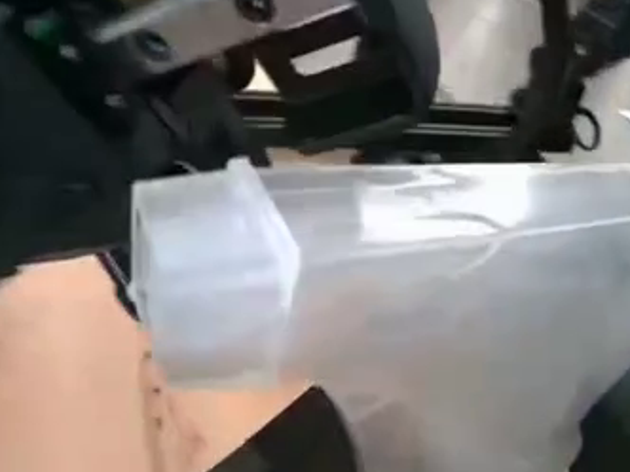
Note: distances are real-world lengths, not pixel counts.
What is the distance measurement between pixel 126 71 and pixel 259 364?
2.00 inches

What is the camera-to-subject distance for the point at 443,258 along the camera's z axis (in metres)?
0.078

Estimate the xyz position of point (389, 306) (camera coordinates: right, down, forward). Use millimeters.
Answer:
(10, 9, 80)

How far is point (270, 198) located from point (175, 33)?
2.8cm

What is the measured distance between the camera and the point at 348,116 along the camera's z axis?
0.344 ft

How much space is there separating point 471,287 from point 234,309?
0.031 meters

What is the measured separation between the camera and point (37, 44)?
0.100 m

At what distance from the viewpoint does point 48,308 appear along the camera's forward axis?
37.2 cm

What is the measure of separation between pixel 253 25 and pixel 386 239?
0.036 meters

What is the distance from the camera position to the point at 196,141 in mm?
122

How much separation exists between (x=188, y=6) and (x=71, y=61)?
24 millimetres

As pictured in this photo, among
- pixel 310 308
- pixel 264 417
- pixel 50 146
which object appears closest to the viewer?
pixel 310 308

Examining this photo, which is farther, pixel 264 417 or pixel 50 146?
pixel 264 417

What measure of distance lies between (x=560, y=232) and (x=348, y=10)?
0.139 ft

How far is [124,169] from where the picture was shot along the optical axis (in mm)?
111

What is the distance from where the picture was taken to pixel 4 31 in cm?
9.6

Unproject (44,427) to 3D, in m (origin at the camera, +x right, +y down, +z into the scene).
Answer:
(-0.130, 0.094, 0.312)

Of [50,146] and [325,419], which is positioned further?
[50,146]

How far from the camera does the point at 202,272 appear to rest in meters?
0.080

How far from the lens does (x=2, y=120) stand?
0.321ft

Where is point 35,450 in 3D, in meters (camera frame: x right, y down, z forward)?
(-0.131, 0.102, 0.302)

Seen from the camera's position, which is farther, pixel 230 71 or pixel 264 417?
pixel 264 417

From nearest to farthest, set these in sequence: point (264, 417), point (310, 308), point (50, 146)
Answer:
point (310, 308)
point (50, 146)
point (264, 417)
